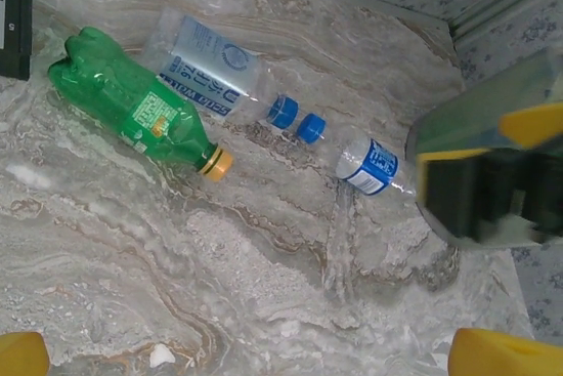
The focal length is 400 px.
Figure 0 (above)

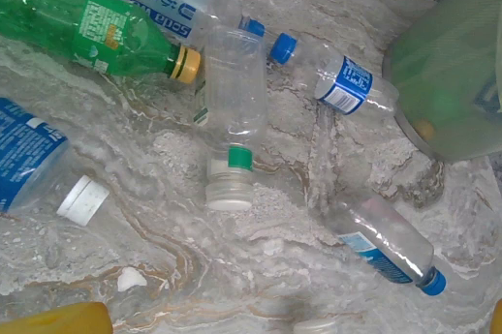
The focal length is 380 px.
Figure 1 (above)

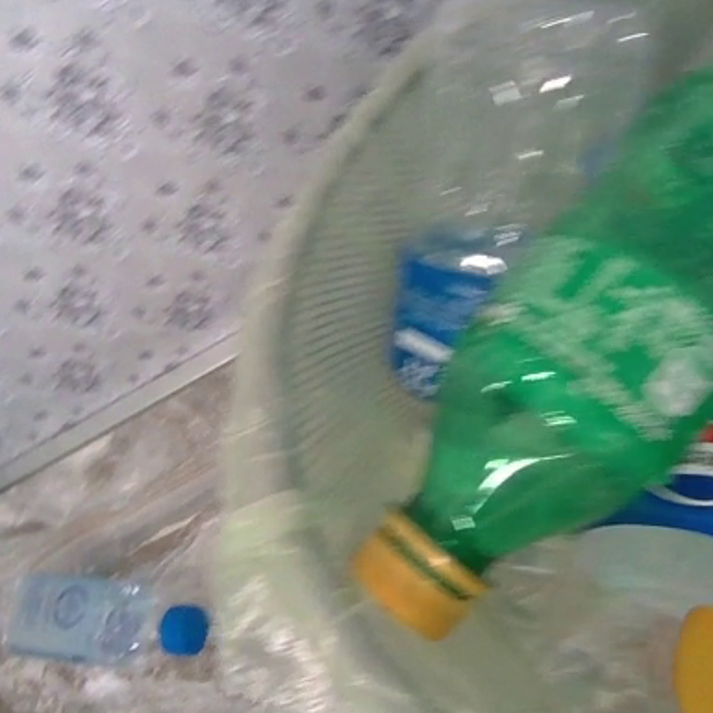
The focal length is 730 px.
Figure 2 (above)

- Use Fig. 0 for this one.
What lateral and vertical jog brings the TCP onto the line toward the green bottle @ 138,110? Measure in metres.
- 0.083 metres to the left and 0.002 metres up should do it.
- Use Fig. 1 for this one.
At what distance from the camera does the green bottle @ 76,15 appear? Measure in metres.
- I'd say 0.270 metres.
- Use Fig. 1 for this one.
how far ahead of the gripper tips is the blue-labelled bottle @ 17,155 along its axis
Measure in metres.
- About 0.138 metres along the axis.
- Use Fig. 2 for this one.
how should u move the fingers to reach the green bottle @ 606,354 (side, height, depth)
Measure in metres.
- Travel 0.063 metres to the right, 0.009 metres up and 0.073 metres forward.
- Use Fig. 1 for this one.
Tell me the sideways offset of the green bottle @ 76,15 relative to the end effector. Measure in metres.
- About 0.160 metres to the left.
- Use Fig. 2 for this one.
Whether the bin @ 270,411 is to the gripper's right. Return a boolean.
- false
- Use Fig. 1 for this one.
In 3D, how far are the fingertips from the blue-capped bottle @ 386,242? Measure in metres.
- 0.307 metres away.
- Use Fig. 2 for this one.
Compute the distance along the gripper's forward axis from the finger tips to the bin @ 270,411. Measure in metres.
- It's 0.105 metres.
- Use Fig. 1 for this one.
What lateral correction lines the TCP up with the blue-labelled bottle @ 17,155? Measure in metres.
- My estimate is 0.168 metres to the left.
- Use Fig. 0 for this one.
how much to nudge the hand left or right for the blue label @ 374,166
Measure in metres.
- Roughly 0.140 metres to the right.
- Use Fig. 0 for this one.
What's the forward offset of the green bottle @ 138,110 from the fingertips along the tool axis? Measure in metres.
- Estimated 0.243 metres.
